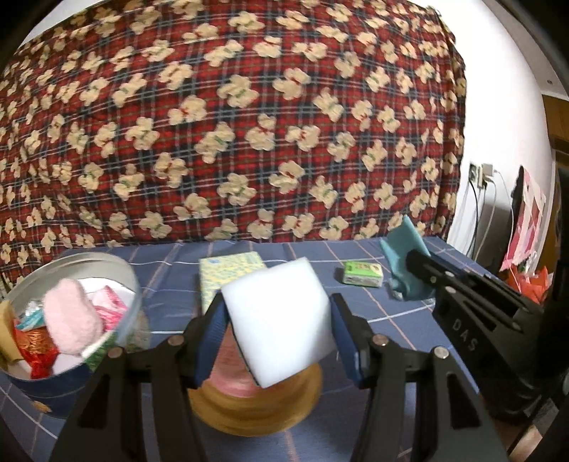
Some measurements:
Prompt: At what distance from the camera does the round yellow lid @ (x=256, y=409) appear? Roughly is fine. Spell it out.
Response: Eleven centimetres.

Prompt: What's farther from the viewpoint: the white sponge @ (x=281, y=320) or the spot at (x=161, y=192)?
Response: The spot at (x=161, y=192).

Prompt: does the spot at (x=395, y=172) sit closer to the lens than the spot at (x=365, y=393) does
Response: No.

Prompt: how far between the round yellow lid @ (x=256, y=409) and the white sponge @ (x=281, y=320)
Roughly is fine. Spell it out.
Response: Eight centimetres.

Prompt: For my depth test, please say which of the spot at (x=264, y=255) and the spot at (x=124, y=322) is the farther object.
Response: The spot at (x=264, y=255).

